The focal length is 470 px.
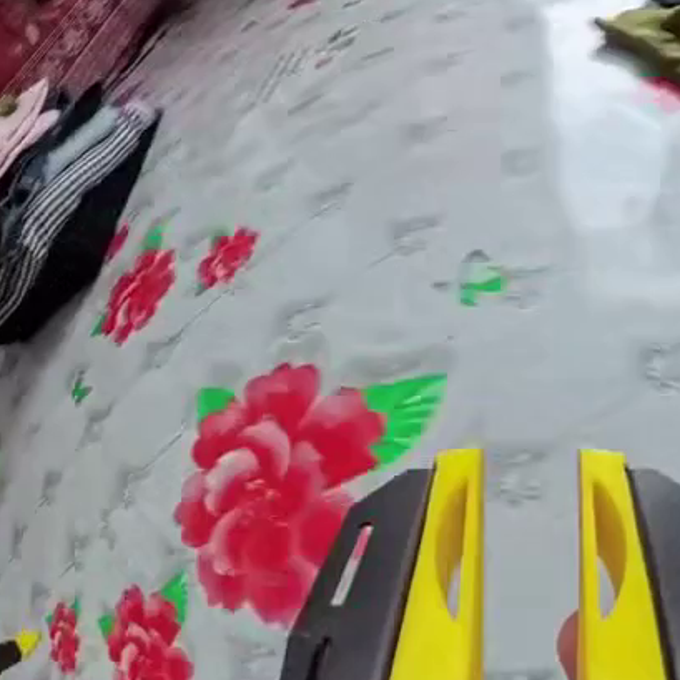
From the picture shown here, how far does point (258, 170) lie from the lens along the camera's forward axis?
2.202 ft

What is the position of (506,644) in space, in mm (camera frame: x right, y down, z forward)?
(99, 196, 246)

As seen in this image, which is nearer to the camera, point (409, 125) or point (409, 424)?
point (409, 424)

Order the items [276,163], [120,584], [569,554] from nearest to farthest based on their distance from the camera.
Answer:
[569,554], [120,584], [276,163]

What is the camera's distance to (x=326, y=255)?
504 millimetres

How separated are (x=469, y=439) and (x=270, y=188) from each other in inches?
17.60

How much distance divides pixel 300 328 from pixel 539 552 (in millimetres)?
305

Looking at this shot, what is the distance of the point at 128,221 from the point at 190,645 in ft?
2.323

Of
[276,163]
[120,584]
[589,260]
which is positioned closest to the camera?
[589,260]

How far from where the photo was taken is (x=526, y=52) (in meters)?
0.541

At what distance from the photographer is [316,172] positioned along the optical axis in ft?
1.947

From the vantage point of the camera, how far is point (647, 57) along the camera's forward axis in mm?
437

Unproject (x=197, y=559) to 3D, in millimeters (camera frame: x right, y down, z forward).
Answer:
(-147, 195, 417)

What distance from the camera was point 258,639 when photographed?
346 mm

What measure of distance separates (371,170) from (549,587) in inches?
18.44

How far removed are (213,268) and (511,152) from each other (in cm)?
37.0

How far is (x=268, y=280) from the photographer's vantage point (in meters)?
0.534

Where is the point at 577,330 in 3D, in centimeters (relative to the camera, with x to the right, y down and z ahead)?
(17.6, -1.4, 32.5)

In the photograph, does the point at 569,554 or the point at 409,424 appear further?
the point at 409,424

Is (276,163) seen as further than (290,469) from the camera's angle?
Yes

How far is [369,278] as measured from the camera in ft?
1.493

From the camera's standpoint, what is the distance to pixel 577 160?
0.409 metres

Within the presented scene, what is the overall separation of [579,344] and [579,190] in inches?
6.51
